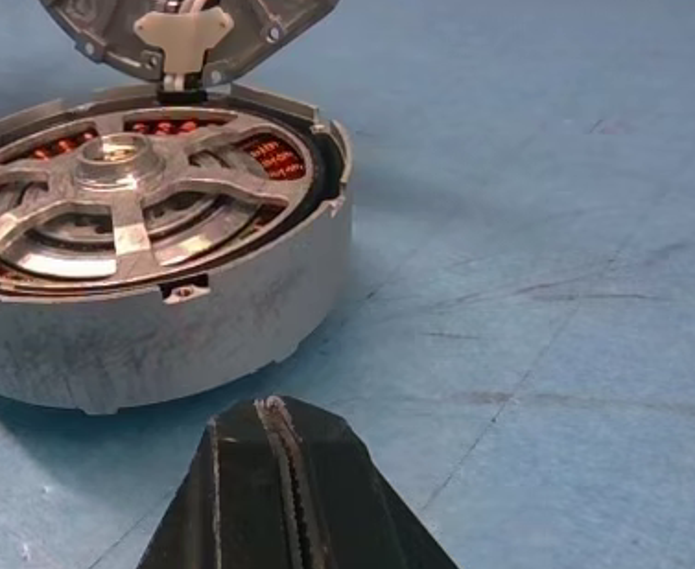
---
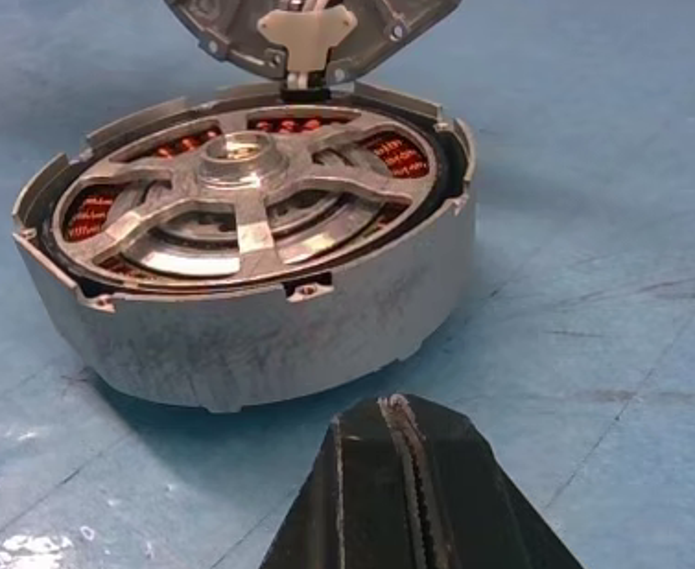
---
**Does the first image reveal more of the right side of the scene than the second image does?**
yes

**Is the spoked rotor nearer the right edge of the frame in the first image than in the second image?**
no

